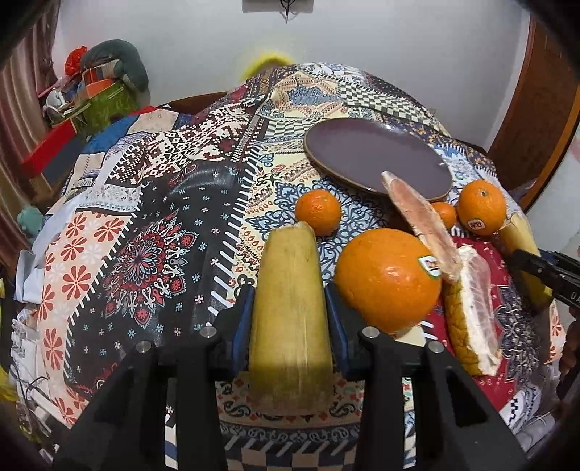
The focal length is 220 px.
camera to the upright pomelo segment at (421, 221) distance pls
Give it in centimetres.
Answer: 14.6 cm
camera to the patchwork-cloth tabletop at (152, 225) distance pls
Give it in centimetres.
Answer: 17.3 cm
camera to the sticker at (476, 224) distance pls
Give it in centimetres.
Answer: 16.1 cm
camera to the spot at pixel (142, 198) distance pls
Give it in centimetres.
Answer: 21.7 cm
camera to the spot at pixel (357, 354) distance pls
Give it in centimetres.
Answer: 6.9 cm
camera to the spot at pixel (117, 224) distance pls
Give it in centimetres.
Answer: 19.8 cm
